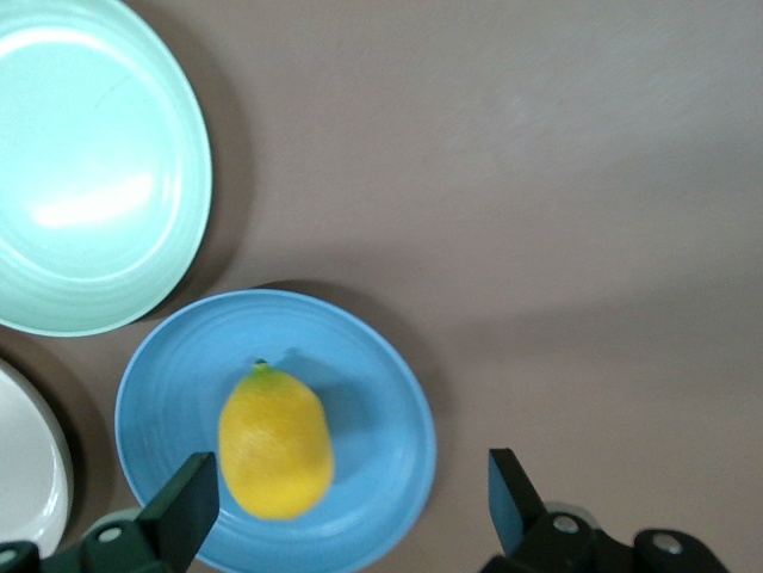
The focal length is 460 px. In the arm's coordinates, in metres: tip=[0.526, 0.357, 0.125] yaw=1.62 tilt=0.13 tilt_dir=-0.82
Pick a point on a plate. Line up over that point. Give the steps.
Plate: at (370, 395)
Spot straight below the gripper: (381, 357)
Gap right in the picture: about -0.007 m
Gap up in the picture: about -0.026 m
Picture right, in the arm's axes = (cos(yaw), sin(yaw)) = (cos(1.62), sin(1.62)) = (-0.049, 0.999)
Picture up, in the arm's axes = (-sin(yaw), cos(yaw)) = (-0.999, -0.049)
Move = gap right * picture right + gap up * picture up = -0.007 * (-0.049, 0.999) + (-0.026) * (-0.999, -0.049) = (0.026, -0.006) m
Goal = tip + move = (0.526, 0.357) + (0.026, -0.006) = (0.552, 0.351) m
Length of the move = sqrt(0.026^2 + (-0.006)^2) = 0.027 m
Lined up before moving (within 0.02 m)? 0.027 >= 0.02, so no
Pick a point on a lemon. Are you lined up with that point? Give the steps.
Lemon: at (274, 444)
Spot straight below the gripper: (381, 357)
Gap right in the picture: about -0.051 m
Gap up in the picture: about -0.033 m
Picture right, in the arm's axes = (cos(yaw), sin(yaw)) = (cos(1.62), sin(1.62)) = (-0.049, 0.999)
Picture up, in the arm's axes = (-sin(yaw), cos(yaw)) = (-0.999, -0.049)
Move = gap right * picture right + gap up * picture up = -0.051 * (-0.049, 0.999) + (-0.033) * (-0.999, -0.049) = (0.035, -0.049) m
Goal = tip + move = (0.526, 0.357) + (0.035, -0.049) = (0.561, 0.308) m
Length of the move = sqrt(0.035^2 + (-0.049)^2) = 0.060 m
Lined up (within 0.02 m)? 0.060 >= 0.02, so no
